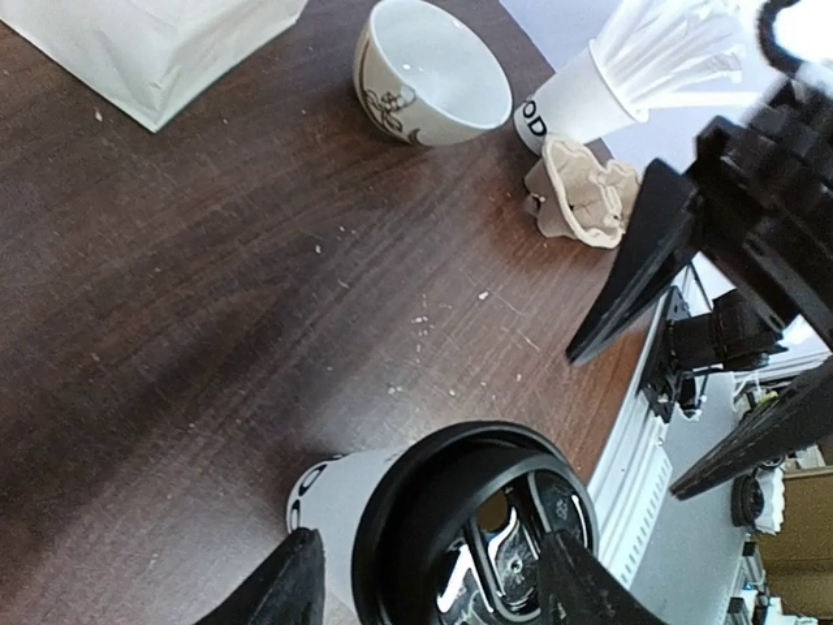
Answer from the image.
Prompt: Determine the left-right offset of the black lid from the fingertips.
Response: right by 1.1 cm

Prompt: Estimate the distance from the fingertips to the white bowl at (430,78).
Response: about 31.9 cm

